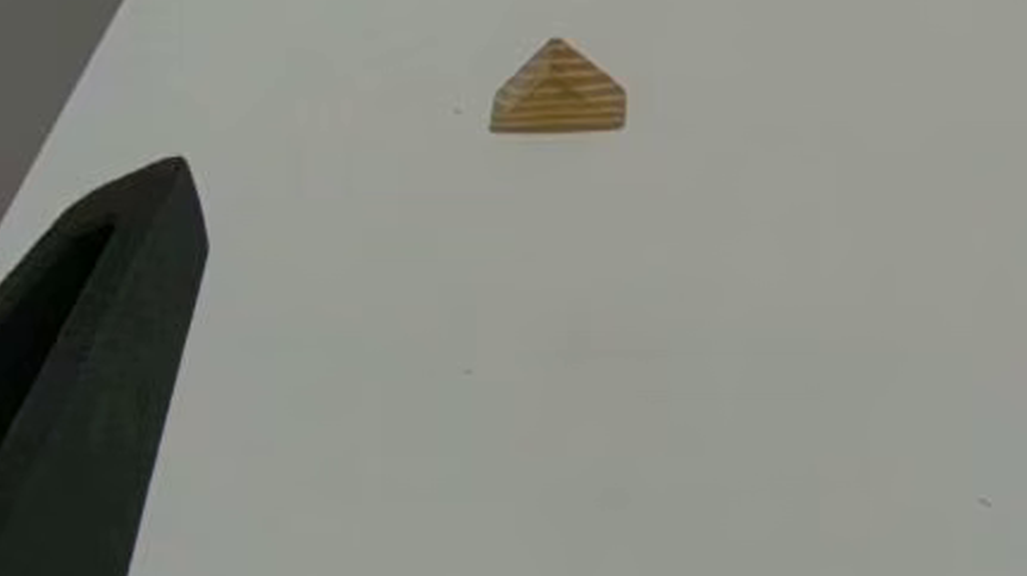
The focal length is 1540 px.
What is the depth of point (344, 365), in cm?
45.8
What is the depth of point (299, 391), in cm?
45.2
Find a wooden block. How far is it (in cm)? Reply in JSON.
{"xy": [556, 101], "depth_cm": 55.7}
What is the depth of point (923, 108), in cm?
55.0
